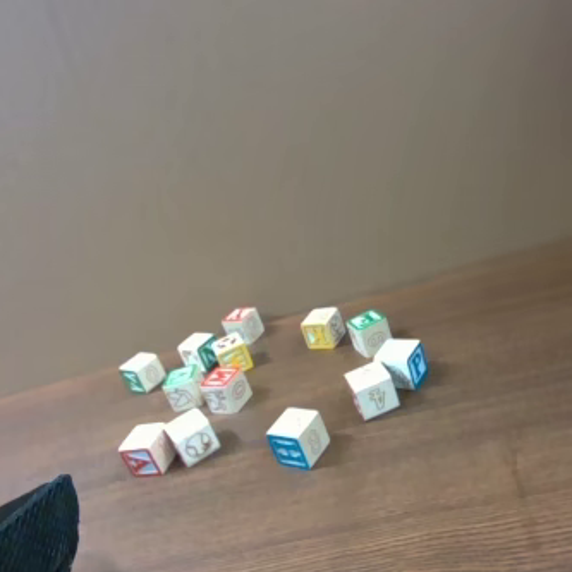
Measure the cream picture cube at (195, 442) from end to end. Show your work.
True span ≈ 3.8 cm
Opposite edges: (180, 417), (205, 458)
Span in pixels = √((205 - 180)² + (458 - 417)²) = 48 px
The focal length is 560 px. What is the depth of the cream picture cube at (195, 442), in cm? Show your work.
Distance = focal length · true span / span in pixels = 560 · 3.8 / 48 = 44.3 cm
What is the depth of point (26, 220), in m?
0.59
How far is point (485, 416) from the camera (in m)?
0.39
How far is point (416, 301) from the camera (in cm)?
58.4
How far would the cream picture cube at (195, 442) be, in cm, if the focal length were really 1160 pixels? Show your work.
Distance = focal length · true span / span in pixels = 1160 · 3.8 / 48 = 91.8 cm
